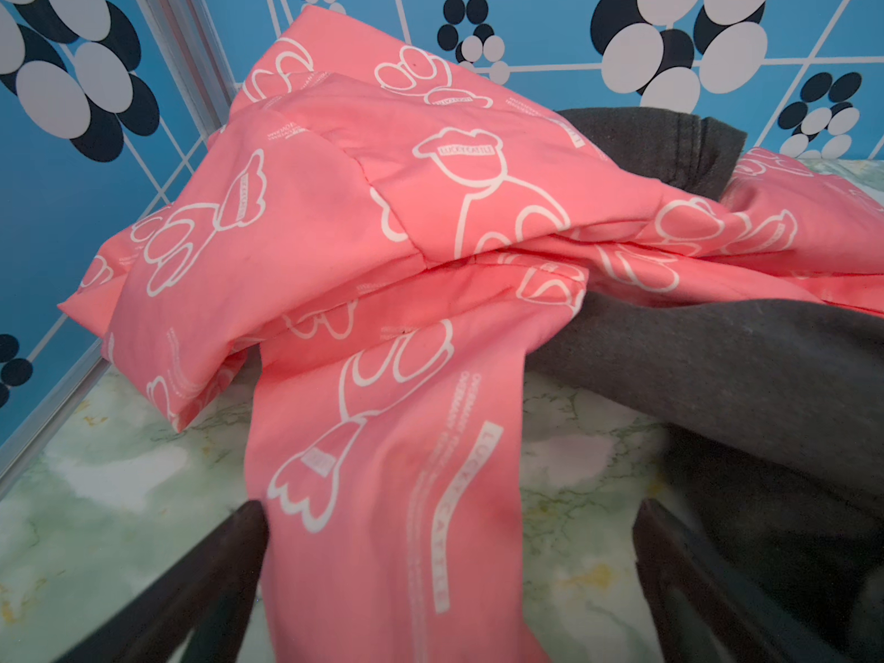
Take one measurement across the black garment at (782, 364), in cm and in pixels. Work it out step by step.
Actual size ≈ 5.1 cm
Edges: (745, 451), (809, 303)
Size in pixels = √((809 - 745)² + (451 - 303)²) = 161 px
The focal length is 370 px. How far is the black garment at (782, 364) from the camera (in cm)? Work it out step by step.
Depth = focal length × actual size / size in pixels = 370 × 5.1 / 161 = 11.7 cm
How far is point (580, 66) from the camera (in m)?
0.377
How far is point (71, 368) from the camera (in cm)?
28.6
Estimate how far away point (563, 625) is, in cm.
14.3
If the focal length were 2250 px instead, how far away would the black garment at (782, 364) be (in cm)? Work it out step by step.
Depth = focal length × actual size / size in pixels = 2250 × 5.1 / 161 = 71.3 cm
